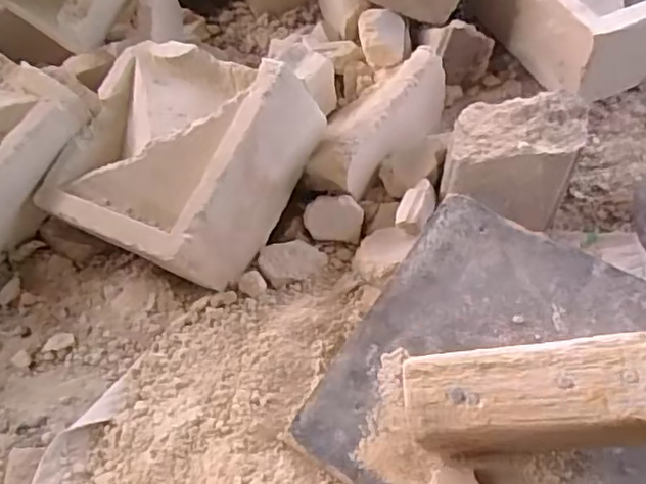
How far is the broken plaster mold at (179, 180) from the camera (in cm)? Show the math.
Edge pixels: (275, 59), (166, 270)
Real size: about 21.8 cm
Apparent size = sqrt((275 - 166)^2 + (270 - 59)^2) = 237 px
Focal length: about 650 px
Distance = focal length * real size / apparent size = 650 * 21.8 / 237 = 59.8 cm
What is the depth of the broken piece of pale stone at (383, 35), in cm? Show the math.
Edge pixels: (383, 8), (383, 68)
Real size: about 6.5 cm
Apparent size = 68 - 8 = 60 px
Distance = focal length * real size / apparent size = 650 * 6.5 / 60 = 70.4 cm
